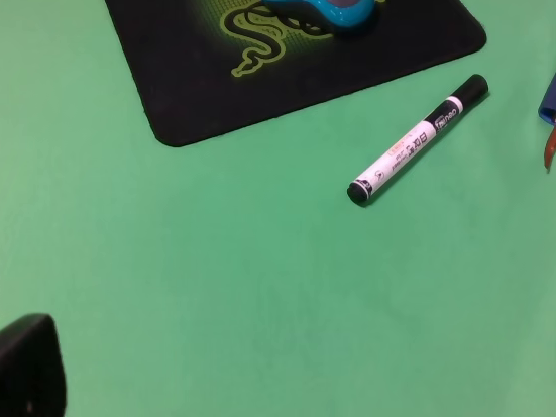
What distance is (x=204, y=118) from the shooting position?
1.489 feet

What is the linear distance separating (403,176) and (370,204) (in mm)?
34

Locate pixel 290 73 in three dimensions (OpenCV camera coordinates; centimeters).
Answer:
(0.9, -10.6, 47.7)

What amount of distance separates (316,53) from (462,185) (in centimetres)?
15.8

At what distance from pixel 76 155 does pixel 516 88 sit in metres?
0.33

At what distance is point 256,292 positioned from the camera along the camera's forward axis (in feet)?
1.26

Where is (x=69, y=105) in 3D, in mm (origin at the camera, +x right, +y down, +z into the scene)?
(-156, -77, 462)

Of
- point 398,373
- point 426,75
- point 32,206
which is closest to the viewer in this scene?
point 398,373

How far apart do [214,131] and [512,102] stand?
0.739 feet

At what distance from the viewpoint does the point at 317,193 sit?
42.1cm

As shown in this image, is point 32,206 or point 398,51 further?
point 398,51

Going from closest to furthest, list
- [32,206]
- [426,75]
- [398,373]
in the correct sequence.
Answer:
[398,373], [32,206], [426,75]

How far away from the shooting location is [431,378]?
0.36 m

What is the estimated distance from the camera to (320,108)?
1.512 feet

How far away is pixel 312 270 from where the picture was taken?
391 millimetres

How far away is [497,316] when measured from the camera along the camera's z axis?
1.232 ft

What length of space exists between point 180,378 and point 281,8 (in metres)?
0.30

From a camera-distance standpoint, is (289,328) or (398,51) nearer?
(289,328)

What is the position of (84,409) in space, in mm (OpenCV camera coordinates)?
(-107, 111, 347)

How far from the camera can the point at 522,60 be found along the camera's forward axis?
0.49 meters

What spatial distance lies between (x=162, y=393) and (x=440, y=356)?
16.1 centimetres

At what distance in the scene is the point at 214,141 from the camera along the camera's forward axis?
0.44m
